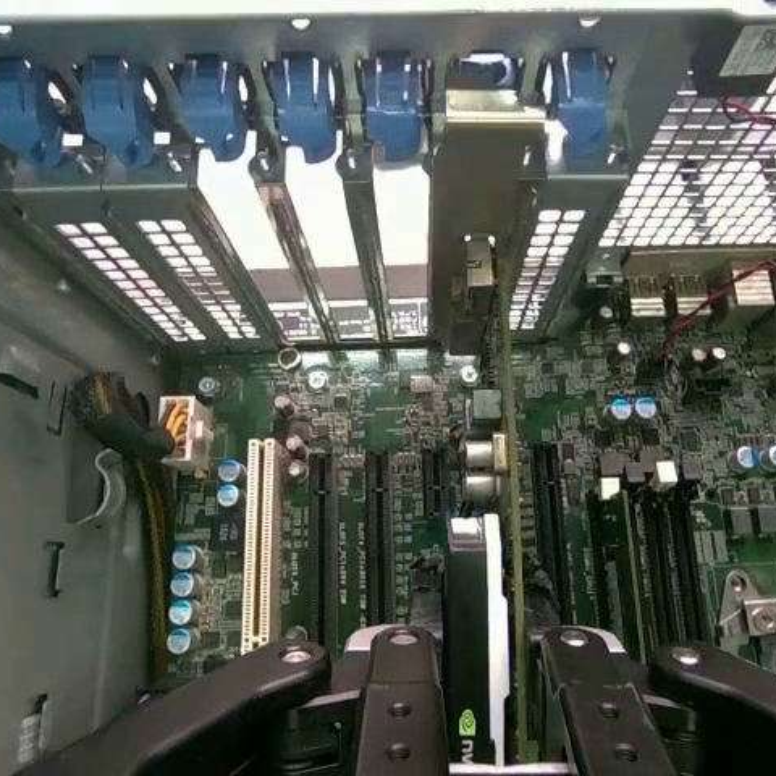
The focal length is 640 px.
Q: Estimate one of the blue retention clips's real width, not how big it looks in the image. (Unit: centimeters)
A: 1.2
Q: which of the motherboard and the blue retention clips does the camera see from farther away
A: motherboard
Q: Work out how far the gpu is from the camera's viewpoint. (Unit: centimeters)
A: 11.3
